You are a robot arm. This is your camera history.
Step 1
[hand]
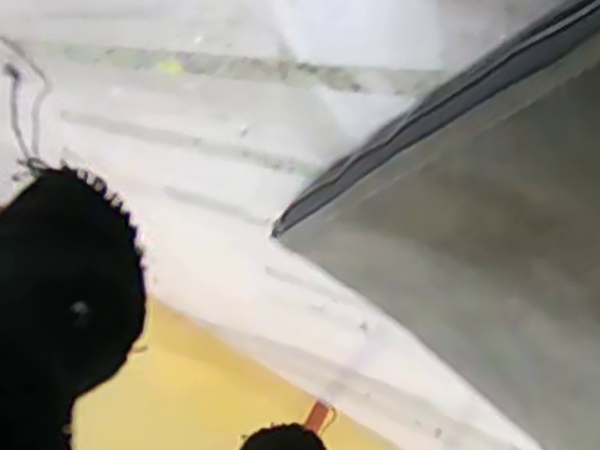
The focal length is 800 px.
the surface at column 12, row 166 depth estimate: 524 millimeters.
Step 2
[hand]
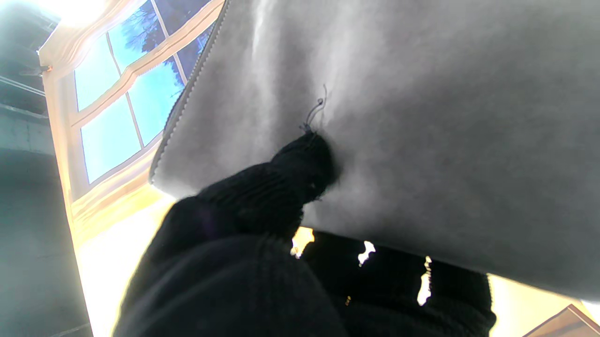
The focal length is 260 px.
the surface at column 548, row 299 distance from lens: 447 millimeters.
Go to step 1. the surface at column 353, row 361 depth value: 418 millimeters.
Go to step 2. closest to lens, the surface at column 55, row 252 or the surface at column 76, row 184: The surface at column 76, row 184.
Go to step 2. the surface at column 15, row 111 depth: 2217 millimeters.
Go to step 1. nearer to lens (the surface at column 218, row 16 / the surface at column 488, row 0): The surface at column 488, row 0.
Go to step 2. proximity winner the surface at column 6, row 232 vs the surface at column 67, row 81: The surface at column 67, row 81.
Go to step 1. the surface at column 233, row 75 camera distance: 241 millimeters.
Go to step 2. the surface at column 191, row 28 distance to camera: 759 millimeters.
